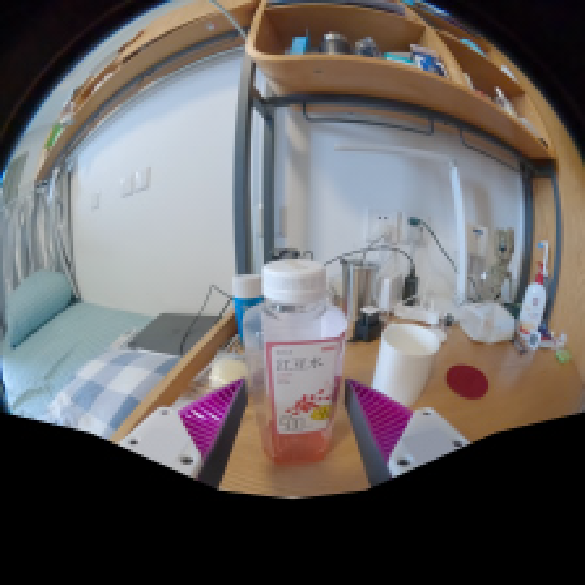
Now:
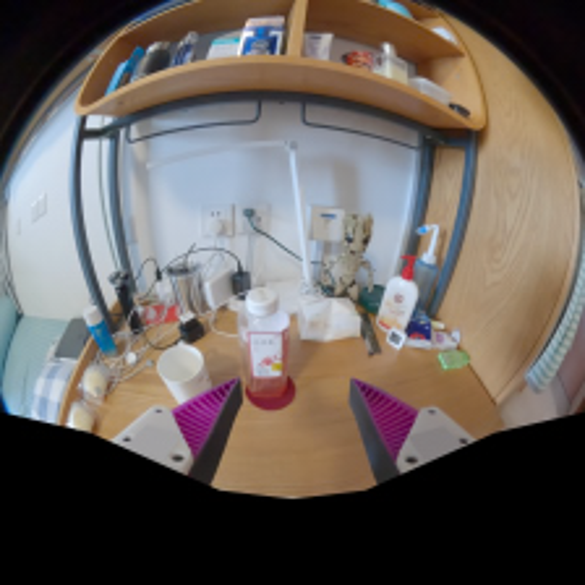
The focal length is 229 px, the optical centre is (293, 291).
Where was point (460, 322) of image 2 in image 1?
[564, 324]
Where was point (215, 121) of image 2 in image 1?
[378, 130]
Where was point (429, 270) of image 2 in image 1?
[545, 280]
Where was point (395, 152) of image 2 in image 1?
[508, 181]
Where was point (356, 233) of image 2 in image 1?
[507, 243]
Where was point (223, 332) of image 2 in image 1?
hidden
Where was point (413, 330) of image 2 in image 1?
[541, 332]
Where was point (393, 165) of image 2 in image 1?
[508, 193]
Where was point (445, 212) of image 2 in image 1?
[547, 231]
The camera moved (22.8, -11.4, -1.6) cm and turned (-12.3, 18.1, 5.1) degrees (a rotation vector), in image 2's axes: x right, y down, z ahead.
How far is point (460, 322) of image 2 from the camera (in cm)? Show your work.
In image 1: (564, 324)
Lens distortion: too large to triangulate
Depth ≈ 44.0 cm
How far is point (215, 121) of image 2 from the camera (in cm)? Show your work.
In image 1: (378, 130)
Lens distortion: too large to triangulate
Depth ≈ 40.4 cm
